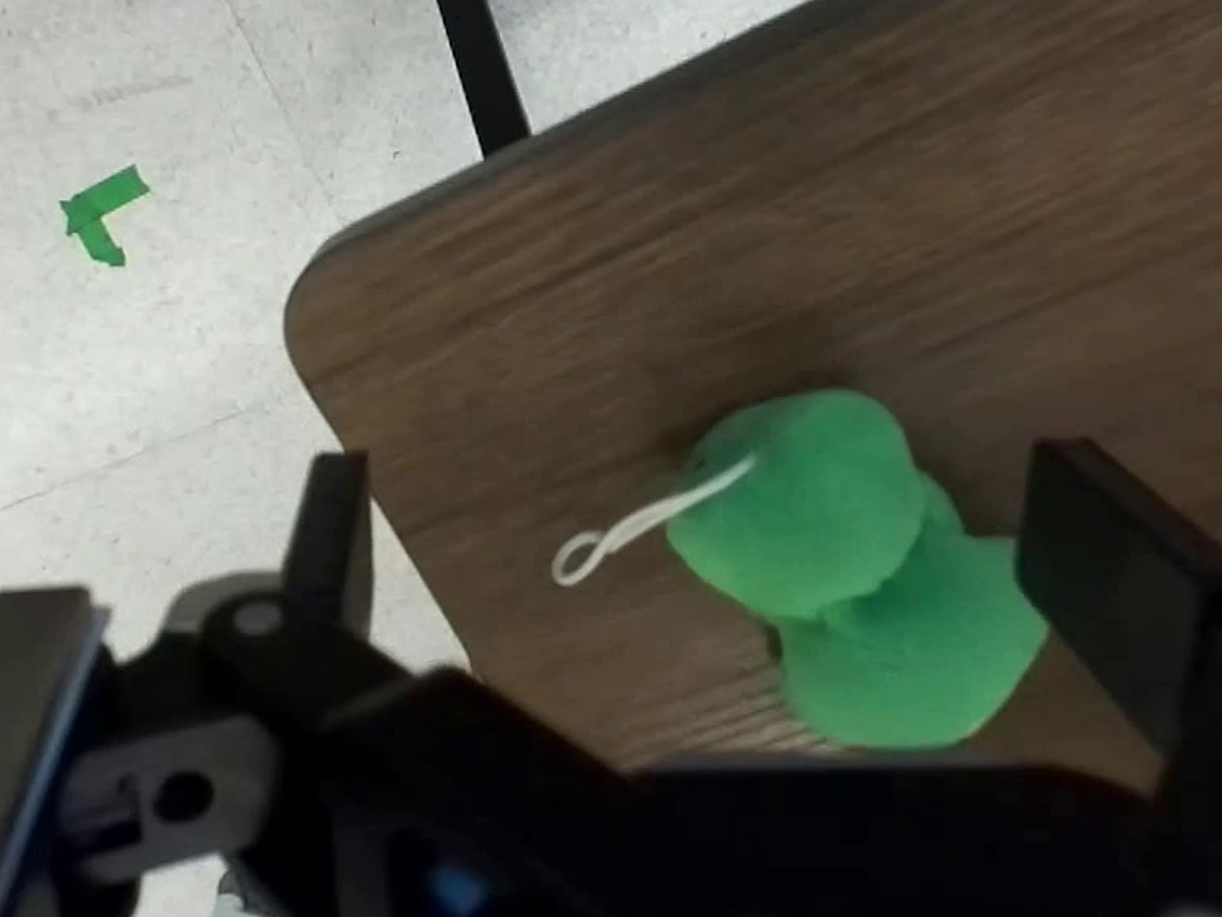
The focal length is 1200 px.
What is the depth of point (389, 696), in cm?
9.9
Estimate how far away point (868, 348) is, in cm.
19.4
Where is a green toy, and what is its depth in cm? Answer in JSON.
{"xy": [816, 527], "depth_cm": 16.2}
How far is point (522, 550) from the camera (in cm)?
21.2
